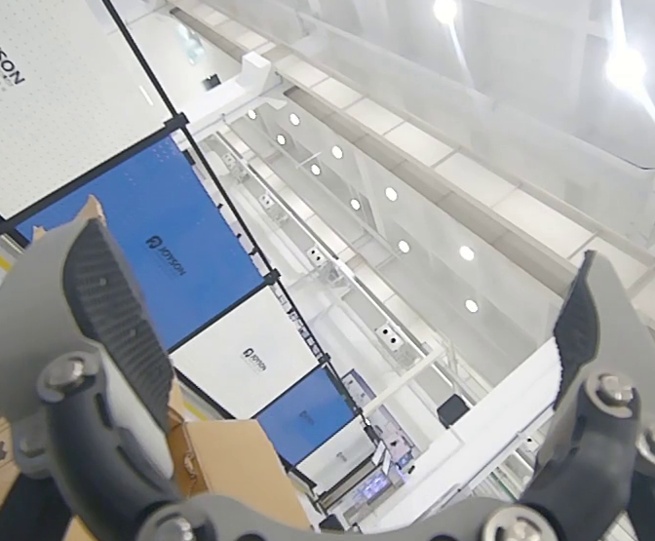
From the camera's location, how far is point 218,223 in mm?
3138

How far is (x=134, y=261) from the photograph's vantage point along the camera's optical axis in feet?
9.79

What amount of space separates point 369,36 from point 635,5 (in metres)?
3.49

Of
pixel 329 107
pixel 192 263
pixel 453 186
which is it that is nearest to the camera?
pixel 192 263

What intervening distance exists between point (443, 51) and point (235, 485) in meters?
5.90

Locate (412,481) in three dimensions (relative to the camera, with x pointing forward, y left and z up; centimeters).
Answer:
(634.0, -113.6, -279.5)

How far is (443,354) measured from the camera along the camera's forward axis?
7.33 m

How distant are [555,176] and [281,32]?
5.10m

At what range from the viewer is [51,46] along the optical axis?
2.04 meters

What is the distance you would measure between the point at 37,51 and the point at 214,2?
750.6 centimetres

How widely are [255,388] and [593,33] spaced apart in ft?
14.88

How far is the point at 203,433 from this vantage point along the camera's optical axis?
2.235ft

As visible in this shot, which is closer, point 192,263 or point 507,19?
point 192,263

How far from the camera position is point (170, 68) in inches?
325.13

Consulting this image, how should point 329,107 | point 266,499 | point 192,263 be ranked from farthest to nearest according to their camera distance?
1. point 329,107
2. point 192,263
3. point 266,499

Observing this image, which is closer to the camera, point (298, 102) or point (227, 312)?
point (227, 312)

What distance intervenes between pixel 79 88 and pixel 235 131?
6427 mm

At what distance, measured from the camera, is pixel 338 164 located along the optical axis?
7.91 meters

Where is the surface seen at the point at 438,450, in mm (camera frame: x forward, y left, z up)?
(6441, -1505, -2444)

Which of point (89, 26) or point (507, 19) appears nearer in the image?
point (89, 26)

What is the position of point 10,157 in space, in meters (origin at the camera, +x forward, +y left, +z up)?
(2.263, 1.565, 0.554)

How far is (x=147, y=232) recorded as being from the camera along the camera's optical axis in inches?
114.48

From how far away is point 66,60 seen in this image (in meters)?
2.11
